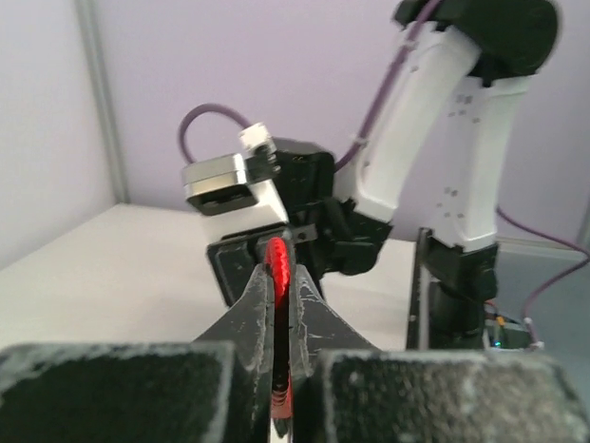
the spot at pixel (x=557, y=271) depth (from camera) - 708 mm.
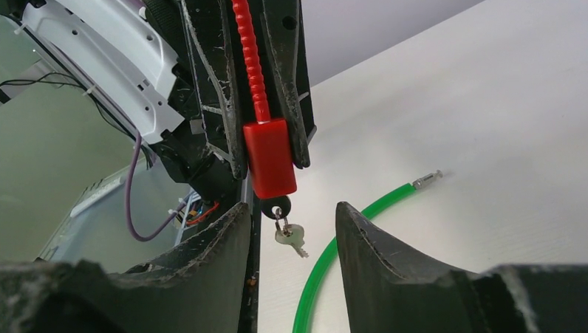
the spot at pixel (x=478, y=46) depth (from camera) - 504 mm.
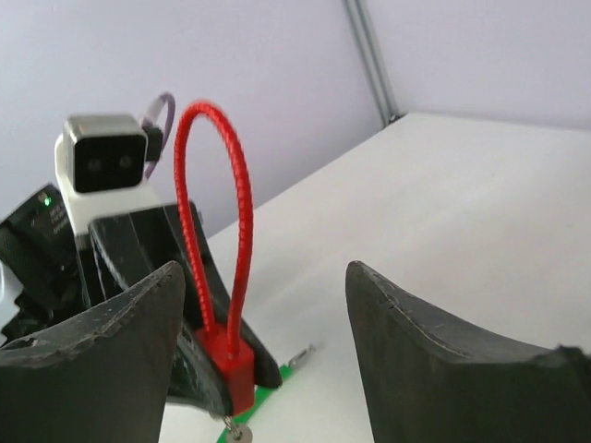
the spot at pixel (x=442, y=348) depth (from camera) - 72 mm.
